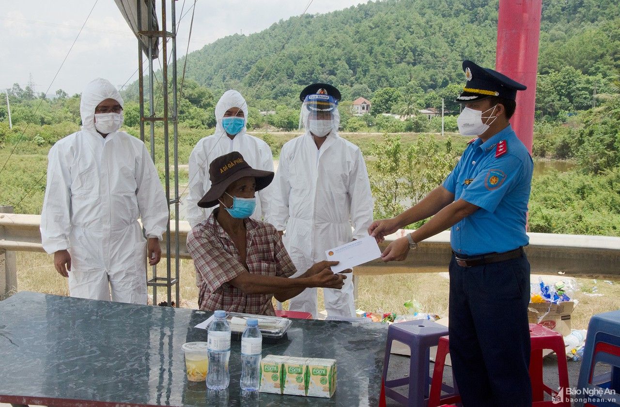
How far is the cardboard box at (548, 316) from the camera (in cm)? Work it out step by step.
Edge pixels: (528, 318), (571, 318)
True span ≈ 33.9 cm
Span in the image = 571 − 528 = 43 px
Focal length ≈ 560 px
Depth = focal length × true span / span in the image = 560 × 33.9 / 43 = 441.5 cm
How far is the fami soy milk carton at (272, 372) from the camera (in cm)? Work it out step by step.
Edge pixels: (274, 355), (274, 393)
True span ≈ 12.8 cm
Span in the image = 393 − 355 = 38 px
Depth = focal length × true span / span in the image = 560 × 12.8 / 38 = 188.6 cm
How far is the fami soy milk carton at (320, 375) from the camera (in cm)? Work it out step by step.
Edge pixels: (321, 358), (321, 397)
True span ≈ 12.7 cm
Span in the image = 397 − 358 = 39 px
Depth = focal length × true span / span in the image = 560 × 12.7 / 39 = 182.4 cm
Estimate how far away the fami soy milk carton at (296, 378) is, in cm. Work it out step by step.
Edge pixels: (296, 356), (295, 395)
True span ≈ 12.6 cm
Span in the image = √((296 − 295)² + (395 − 356)²) = 39 px
Depth = focal length × true span / span in the image = 560 × 12.6 / 39 = 180.9 cm
